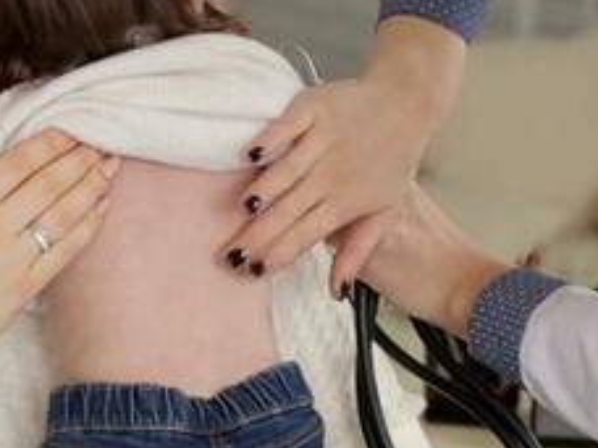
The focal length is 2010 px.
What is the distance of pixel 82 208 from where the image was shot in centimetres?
128

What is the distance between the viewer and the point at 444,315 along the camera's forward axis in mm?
1384

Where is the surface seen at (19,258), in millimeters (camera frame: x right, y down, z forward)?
(-177, 22, 1266)

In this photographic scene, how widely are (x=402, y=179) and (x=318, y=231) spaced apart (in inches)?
4.0

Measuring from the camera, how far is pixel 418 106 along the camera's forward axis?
150 centimetres

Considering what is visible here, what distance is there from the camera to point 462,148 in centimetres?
294

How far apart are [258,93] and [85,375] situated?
223 mm

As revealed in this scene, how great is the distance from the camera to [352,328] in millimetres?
1523

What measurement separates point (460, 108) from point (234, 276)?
1.63 m

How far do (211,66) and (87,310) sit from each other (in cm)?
18

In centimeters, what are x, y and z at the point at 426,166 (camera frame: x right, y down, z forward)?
(19, -9, 297)

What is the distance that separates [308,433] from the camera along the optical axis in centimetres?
137

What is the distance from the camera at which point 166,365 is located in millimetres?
1331

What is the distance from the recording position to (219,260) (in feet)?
4.44

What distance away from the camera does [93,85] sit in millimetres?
1297

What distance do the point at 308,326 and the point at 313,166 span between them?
8.1 inches

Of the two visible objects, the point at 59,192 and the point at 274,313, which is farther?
the point at 274,313

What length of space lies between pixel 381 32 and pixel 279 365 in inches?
12.8

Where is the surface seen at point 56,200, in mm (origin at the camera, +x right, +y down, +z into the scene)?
(-154, -15, 1272)
